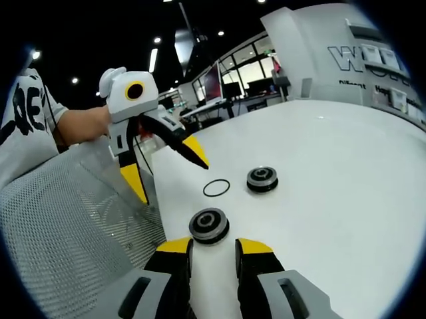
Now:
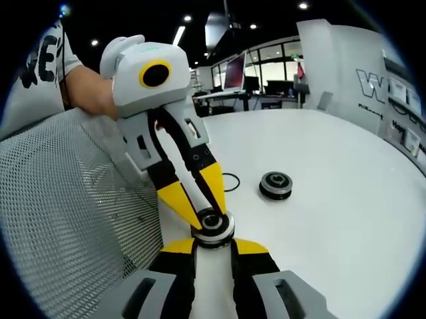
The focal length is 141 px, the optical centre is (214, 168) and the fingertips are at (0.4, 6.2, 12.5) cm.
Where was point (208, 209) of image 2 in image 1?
[203, 211]
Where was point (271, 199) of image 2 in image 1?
[259, 192]
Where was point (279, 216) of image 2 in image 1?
[269, 206]
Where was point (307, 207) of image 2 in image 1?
[296, 191]
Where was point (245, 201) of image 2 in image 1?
[236, 199]
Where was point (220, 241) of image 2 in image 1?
[214, 236]
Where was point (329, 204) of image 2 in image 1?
[318, 184]
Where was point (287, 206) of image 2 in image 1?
[276, 195]
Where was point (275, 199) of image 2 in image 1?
[263, 191]
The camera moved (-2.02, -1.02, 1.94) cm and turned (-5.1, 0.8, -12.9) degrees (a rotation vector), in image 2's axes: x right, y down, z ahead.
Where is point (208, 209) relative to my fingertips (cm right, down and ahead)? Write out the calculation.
Match in image 1: (203, 211)
Lens distortion: small
Corrected for the turn = (203, 211) rotated by (5.1, -0.8, 12.9) degrees = (194, 194)
Disparity in y = 194 - 209 = -15 px
Pixels from centre = 194 - 168 = 26 px
Depth = (focal length × move down - pixels from centre × move ahead) / disparity = (141 × (-1.02) - 26 × 1.94) / (-15) = (-143.82 - 50.44) / (-15) = -194.26 / (-15) = 13.0 cm
Right of the camera = (x - centre x) × depth / focal length = (208 - 214) × 13.0 / 141 = -0.6 cm
Down from the camera = (y - centre y) × depth / focal length = (209 - 168) × 13.0 / 141 = 3.8 cm
From the fingertips = (right, down, depth) - fingertips = (-0.6, 3.8, 13.0) - (0.4, 6.2, 12.5) = (-1.0, -2.4, 0.5) cm
Between the fingers? no
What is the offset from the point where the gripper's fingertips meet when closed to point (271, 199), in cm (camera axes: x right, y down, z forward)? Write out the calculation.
Match in image 1: (259, 192)
Lens distortion: too large to triangulate
Depth by eye ≈ 15.8 cm
Right of the camera ≈ 6.9 cm
Down from the camera ≈ 3.6 cm
From the fingertips = (right, down, depth) - fingertips = (6.9, 3.6, 15.8) - (0.4, 6.2, 12.5) = (6.5, -2.6, 3.3) cm
Between the fingers? no
